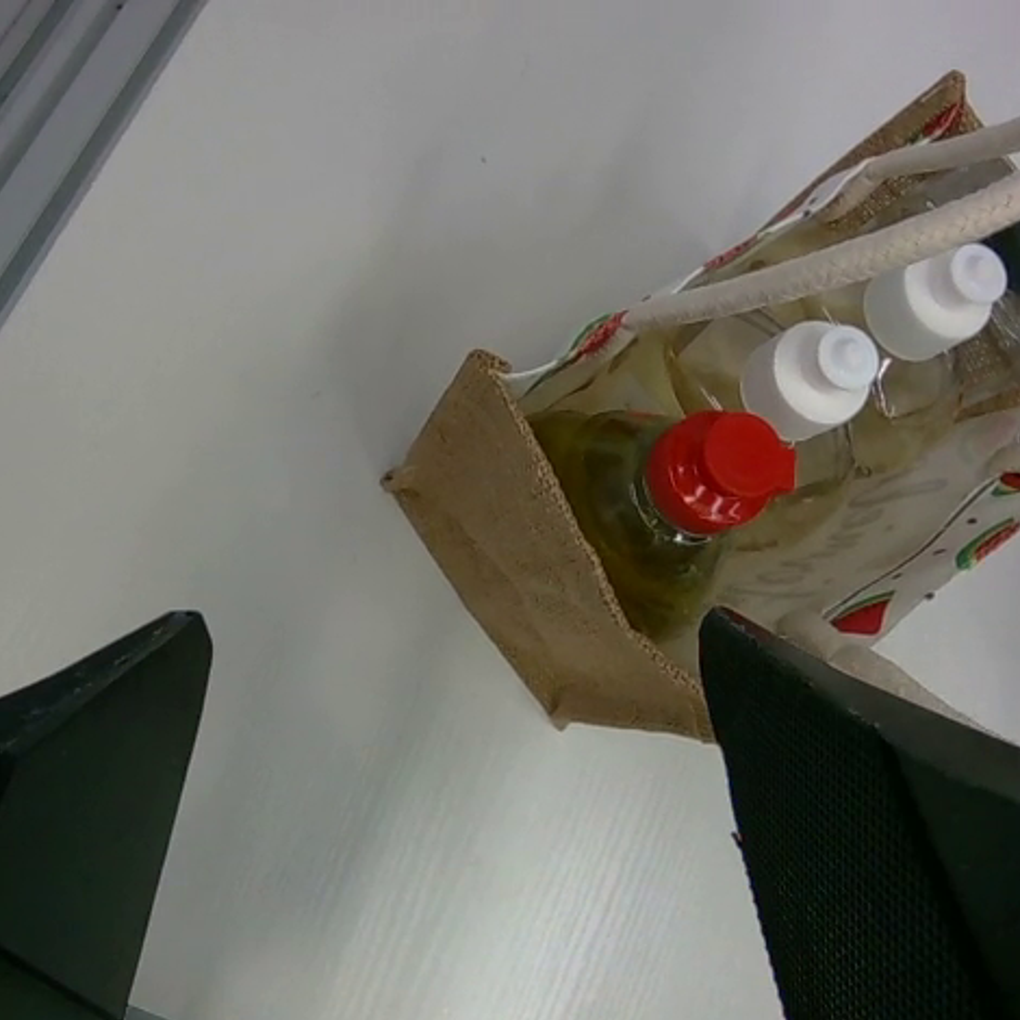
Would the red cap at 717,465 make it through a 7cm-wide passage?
yes

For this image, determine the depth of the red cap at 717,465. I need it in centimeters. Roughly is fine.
20cm

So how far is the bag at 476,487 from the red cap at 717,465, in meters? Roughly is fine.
0.11m

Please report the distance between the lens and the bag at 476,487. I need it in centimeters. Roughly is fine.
30cm

